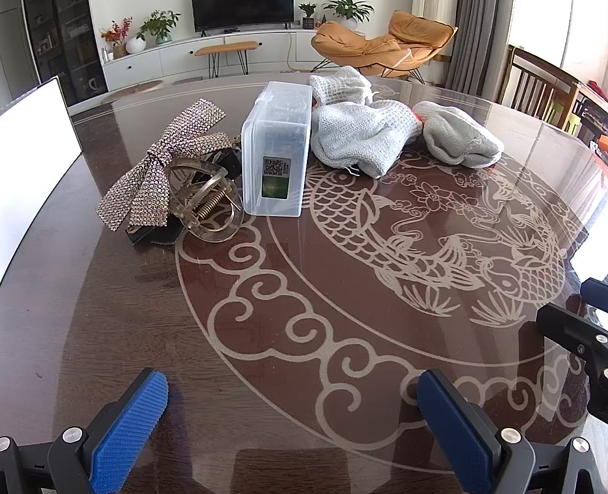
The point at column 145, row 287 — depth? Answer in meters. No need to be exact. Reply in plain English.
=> Relative to the camera, the point at column 145, row 287 sits at a depth of 0.14 meters.
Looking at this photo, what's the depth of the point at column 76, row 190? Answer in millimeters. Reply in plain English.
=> The z-distance from the camera to the point at column 76, row 190 is 205 millimeters.
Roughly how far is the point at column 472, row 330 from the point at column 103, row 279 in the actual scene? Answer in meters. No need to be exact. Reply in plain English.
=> The point at column 472, row 330 and the point at column 103, row 279 sit about 0.20 meters from each other.
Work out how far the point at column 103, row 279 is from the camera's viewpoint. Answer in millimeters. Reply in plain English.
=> In this image, the depth of the point at column 103, row 279 is roughly 140 millimeters.
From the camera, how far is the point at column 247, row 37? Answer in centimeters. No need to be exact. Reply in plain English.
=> From the viewpoint of this photo, the point at column 247, row 37 is 206 centimeters away.
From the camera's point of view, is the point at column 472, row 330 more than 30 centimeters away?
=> no
